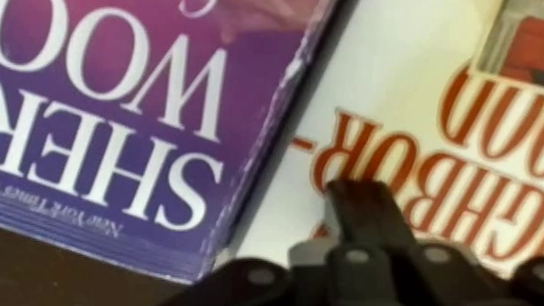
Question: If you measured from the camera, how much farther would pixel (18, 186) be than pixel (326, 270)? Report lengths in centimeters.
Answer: 3.6

